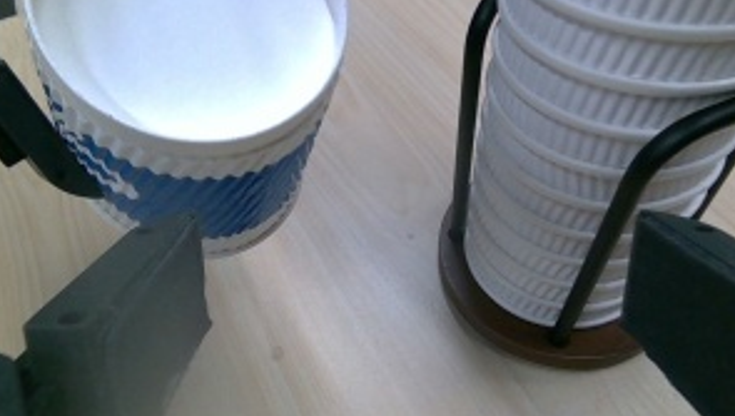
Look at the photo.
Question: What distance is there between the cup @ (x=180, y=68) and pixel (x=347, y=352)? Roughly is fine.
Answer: 0.16 m.

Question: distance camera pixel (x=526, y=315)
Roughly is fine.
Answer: 0.22 m.

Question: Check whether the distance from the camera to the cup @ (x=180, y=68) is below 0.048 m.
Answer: Nope.

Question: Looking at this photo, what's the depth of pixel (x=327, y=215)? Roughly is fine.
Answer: 0.28 m.

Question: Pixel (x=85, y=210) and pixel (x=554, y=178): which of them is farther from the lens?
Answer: Pixel (x=85, y=210).

